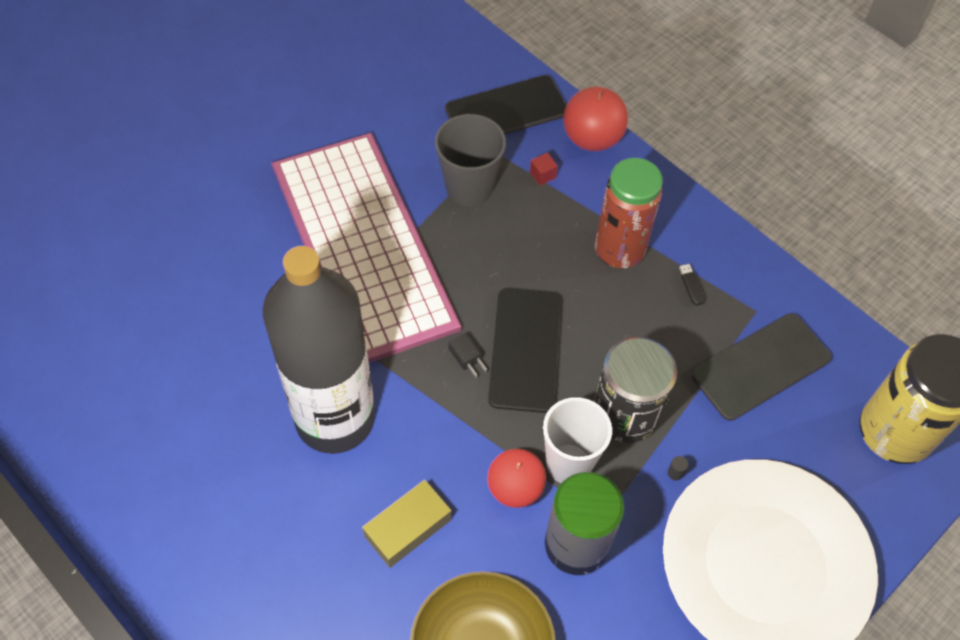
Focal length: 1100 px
Length of the straight line joining the point at (346, 238) and the cup near (575, 437)? Write numbers in words. -> thirty-six centimetres
Which is closer: the cup near (575, 437), the point at (622, 28)? -> the cup near (575, 437)
How far does the camera sit from the block near (407, 523)? Write numbers in words. -> one hundred eleven centimetres
Camera distance of the jar near (915, 402)? Write numbers in words. -> one hundred eight centimetres
Straight-line distance, the phone near (514, 104) to the block near (407, 523)? Write numbers in words. -> fifty-eight centimetres
